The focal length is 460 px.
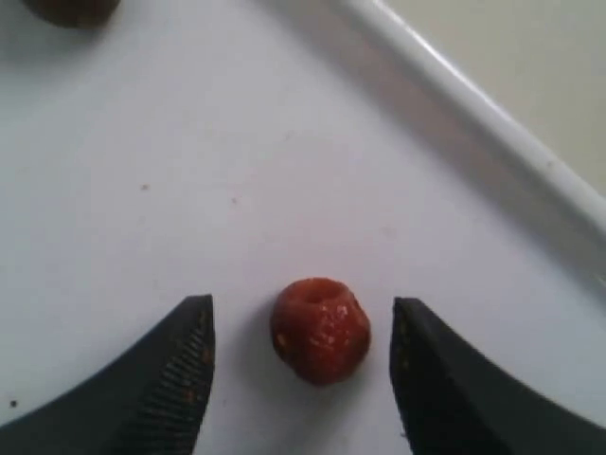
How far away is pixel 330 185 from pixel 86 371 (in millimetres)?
90

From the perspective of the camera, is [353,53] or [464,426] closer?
[464,426]

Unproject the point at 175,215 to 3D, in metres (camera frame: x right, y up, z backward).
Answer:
(-0.036, -0.003, -0.132)

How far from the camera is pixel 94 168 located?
0.130 meters

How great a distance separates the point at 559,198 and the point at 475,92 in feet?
0.124

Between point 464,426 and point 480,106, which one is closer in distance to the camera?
point 464,426

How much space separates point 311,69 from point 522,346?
100 mm

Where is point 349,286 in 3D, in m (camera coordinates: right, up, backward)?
(0.014, -0.023, -0.135)

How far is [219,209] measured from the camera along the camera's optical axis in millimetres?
132

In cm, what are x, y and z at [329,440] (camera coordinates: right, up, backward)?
(0.9, -7.0, -14.1)

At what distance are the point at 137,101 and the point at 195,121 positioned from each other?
0.016 meters

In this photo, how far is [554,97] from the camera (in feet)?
0.419

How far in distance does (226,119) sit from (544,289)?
0.102m

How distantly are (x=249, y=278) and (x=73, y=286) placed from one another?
0.166 feet

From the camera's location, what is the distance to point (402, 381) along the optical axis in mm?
108

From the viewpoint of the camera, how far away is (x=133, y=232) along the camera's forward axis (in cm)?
13.3

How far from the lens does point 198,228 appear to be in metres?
0.132

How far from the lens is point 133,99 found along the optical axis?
127 mm

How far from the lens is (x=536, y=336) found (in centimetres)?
13.7

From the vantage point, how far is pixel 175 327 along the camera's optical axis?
97mm
